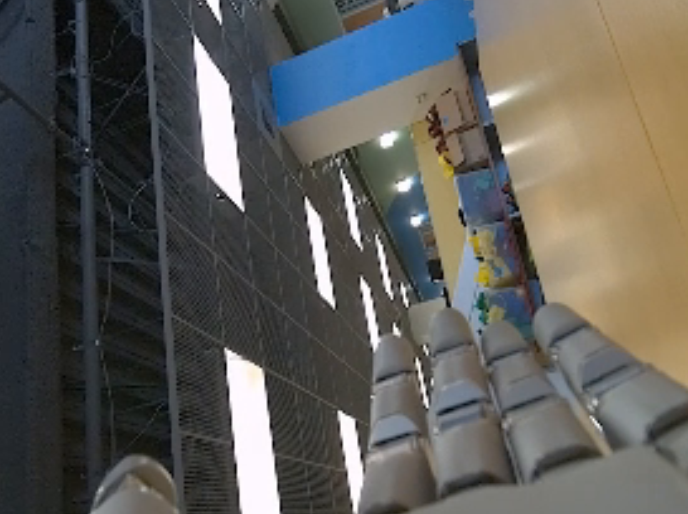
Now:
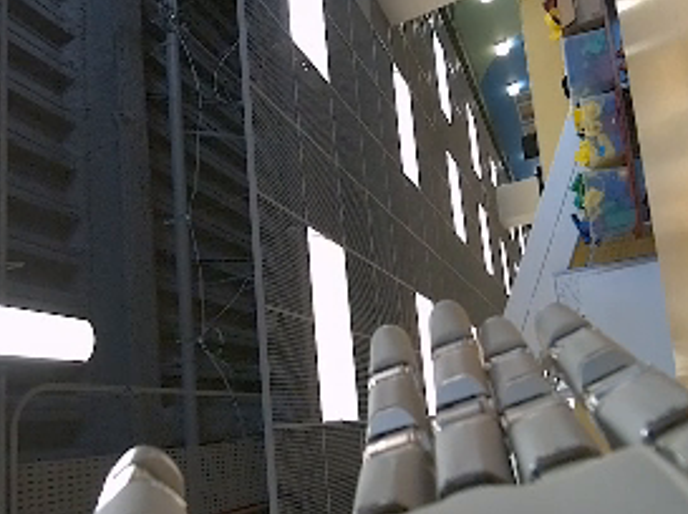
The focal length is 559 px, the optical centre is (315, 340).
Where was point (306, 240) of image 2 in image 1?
[223, 362]
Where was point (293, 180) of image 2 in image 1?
[210, 303]
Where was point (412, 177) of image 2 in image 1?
[327, 299]
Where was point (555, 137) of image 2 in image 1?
[457, 260]
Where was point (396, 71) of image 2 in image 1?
[308, 204]
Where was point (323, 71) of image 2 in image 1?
[238, 203]
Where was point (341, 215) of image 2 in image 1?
[259, 336]
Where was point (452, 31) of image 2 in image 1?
[357, 170]
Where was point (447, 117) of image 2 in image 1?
[357, 244]
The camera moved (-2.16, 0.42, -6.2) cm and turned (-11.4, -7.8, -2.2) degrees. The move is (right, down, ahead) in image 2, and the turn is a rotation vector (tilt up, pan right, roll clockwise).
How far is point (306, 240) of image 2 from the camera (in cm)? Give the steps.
Same point in image 1: (223, 362)
Lens distortion: small, but non-square pixels can throw off triangulation
Estimated depth: about 352.6 cm
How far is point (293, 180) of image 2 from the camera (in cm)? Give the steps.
Same point in image 1: (210, 303)
Lens distortion: small, but non-square pixels can throw off triangulation
Estimated depth: about 344.0 cm
